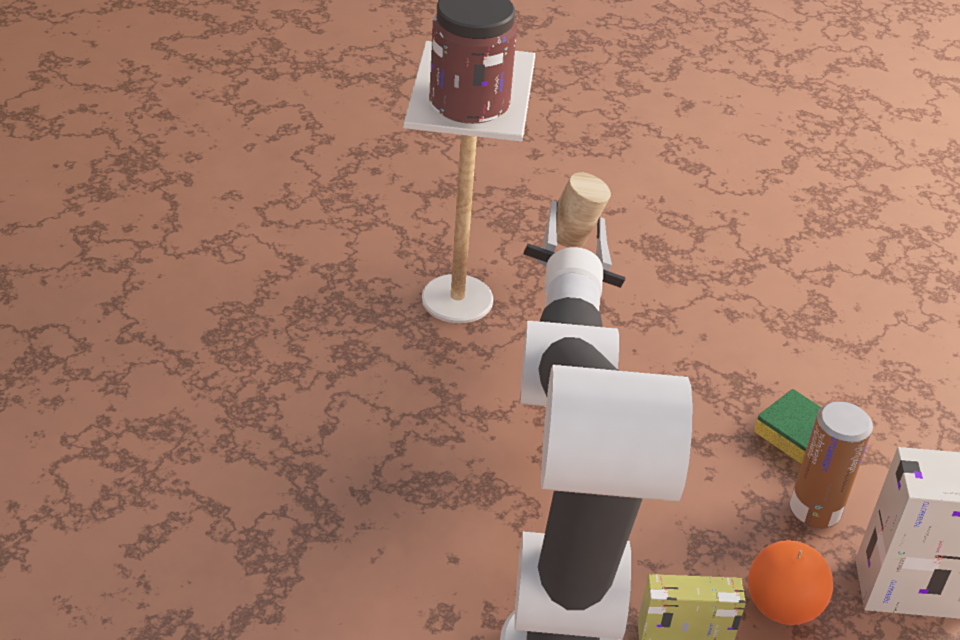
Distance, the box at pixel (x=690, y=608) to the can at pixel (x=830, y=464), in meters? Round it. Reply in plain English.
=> It's about 0.2 m.
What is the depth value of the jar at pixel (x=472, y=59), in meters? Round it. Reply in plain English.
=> Roughly 1.3 m from the viewpoint.
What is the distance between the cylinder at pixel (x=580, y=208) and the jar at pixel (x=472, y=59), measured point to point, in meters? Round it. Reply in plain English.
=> Just about 0.3 m.
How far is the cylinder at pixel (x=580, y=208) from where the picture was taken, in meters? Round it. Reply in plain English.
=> 1.6 m from the camera.
